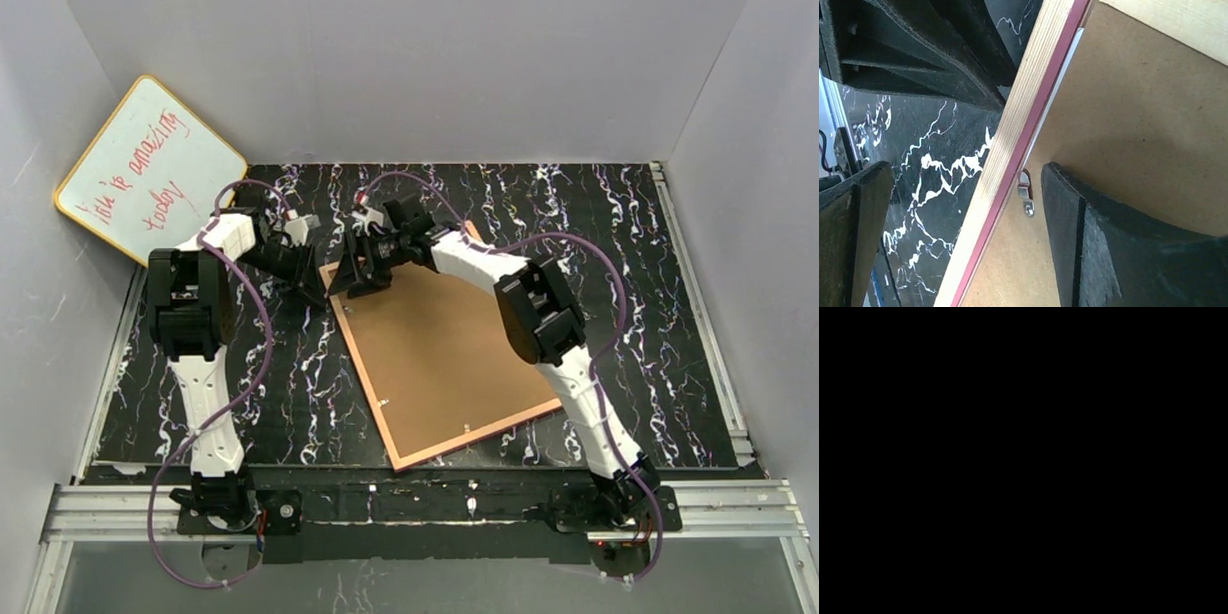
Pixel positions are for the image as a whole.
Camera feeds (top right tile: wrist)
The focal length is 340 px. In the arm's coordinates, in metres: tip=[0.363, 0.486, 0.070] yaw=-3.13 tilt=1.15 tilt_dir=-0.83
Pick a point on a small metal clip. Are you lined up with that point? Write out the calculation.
Small metal clip: at (1027, 196)
Where the gripper would land, going straight down: (1010, 160)
Error right in the picture ≈ 0.004 m
Error up in the picture ≈ -0.018 m
Picture right, in the arm's axes = (cos(yaw), sin(yaw)) = (cos(-3.13), sin(-3.13)) = (-1.000, -0.012)
Picture up, in the arm's axes = (-sin(yaw), cos(yaw)) = (0.012, -1.000)
Move = error right × picture right + error up × picture up = 0.004 × (-1.000, -0.012) + (-0.018) × (0.012, -1.000) = (-0.004, 0.018) m
Target = tip + move = (0.363, 0.486) + (-0.004, 0.018) = (0.359, 0.504) m
Length of the move = √((-0.004)² + 0.018²) = 0.018 m
Lined up (within 0.02 m)? 0.018 < 0.02, so yes
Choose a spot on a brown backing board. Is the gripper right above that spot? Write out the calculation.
Brown backing board: at (1185, 115)
Where the gripper would land, going straight down: (1010, 160)
Error right in the picture ≈ 0.075 m
Error up in the picture ≈ 0.027 m
Picture right, in the arm's axes = (cos(yaw), sin(yaw)) = (cos(-3.13), sin(-3.13)) = (-1.000, -0.012)
Picture up, in the arm's axes = (-sin(yaw), cos(yaw)) = (0.012, -1.000)
Move = error right × picture right + error up × picture up = 0.075 × (-1.000, -0.012) + 0.027 × (0.012, -1.000) = (-0.075, -0.028) m
Target = tip + move = (0.363, 0.486) + (-0.075, -0.028) = (0.288, 0.458) m
Length of the move = √((-0.075)² + (-0.028)²) = 0.080 m
Lined up (within 0.02 m)? 0.080 ≥ 0.02, so no
